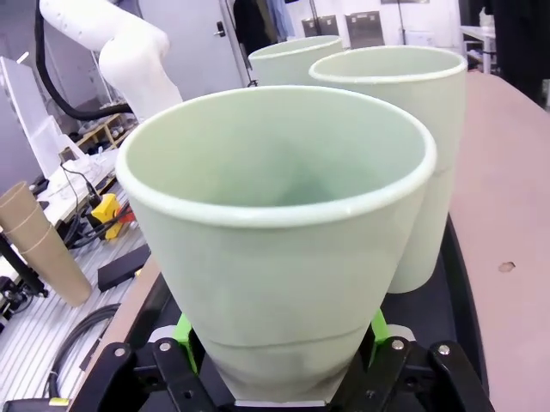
Operator: What's the depth to the point at 191,21 (feet)? Round it. Number only.
Robot: 11
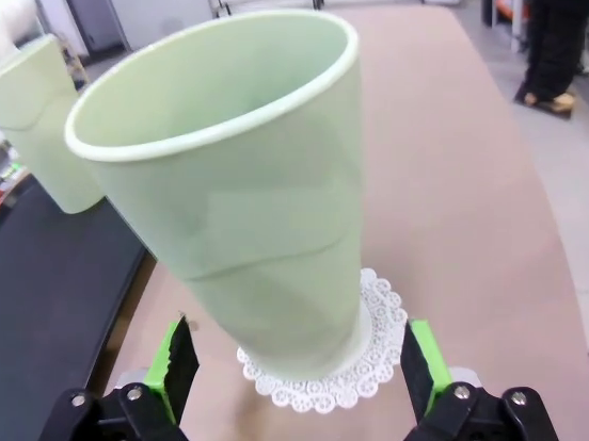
Operator: What's the depth to the point at 380,9 (feet)? Round it. Number only.
Robot: 2
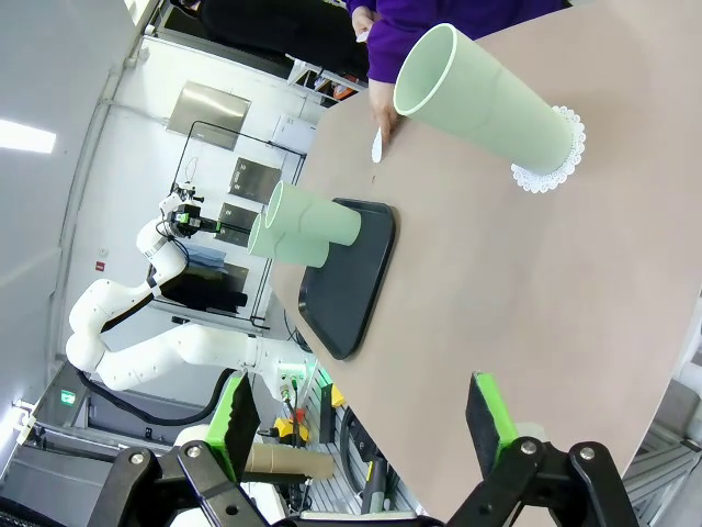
Operator: What's the depth to the point at 121,91 (feet)? Round it. Number only.
Robot: 12
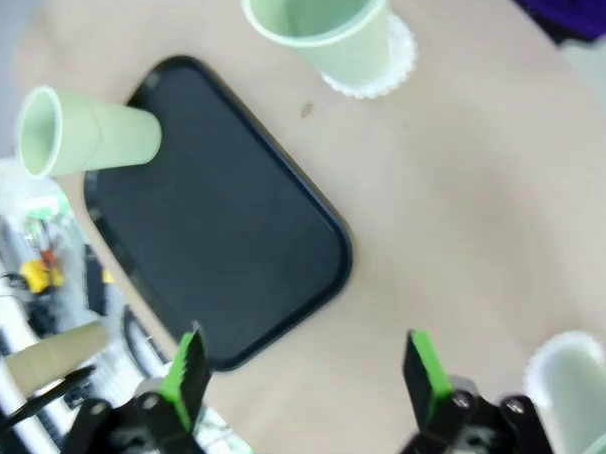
Operator: What's the depth to the point at 534,67 (feet)? Round it. Number only.
Robot: 1
